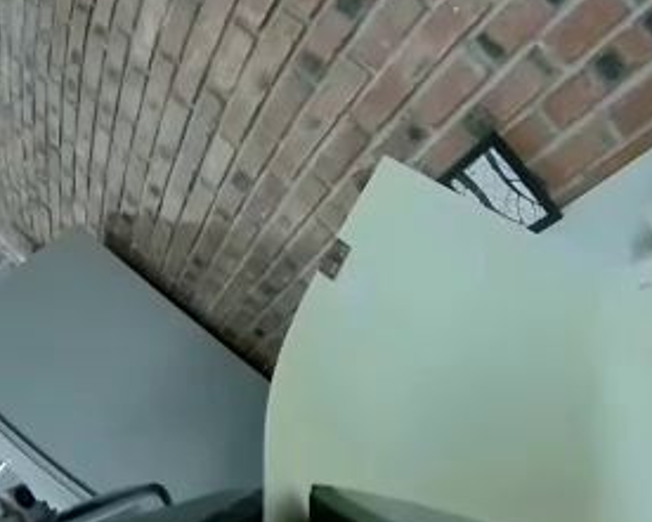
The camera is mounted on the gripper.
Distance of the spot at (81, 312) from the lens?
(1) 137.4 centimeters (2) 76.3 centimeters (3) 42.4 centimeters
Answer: 2
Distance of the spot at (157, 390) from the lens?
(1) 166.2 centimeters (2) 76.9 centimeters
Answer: 2
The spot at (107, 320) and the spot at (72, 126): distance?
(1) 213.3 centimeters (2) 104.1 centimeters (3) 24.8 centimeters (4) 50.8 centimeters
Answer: 4
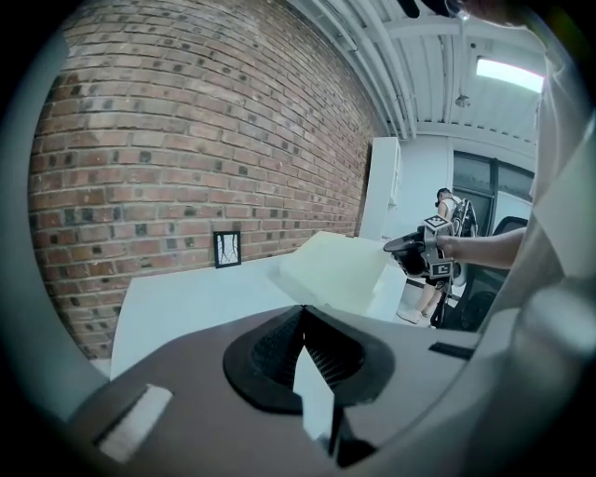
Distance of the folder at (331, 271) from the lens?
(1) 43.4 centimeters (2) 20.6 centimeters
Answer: 1
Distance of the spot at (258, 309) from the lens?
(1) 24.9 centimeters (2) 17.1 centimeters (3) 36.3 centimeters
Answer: 3
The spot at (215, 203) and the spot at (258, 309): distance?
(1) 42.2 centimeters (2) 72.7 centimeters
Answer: 1
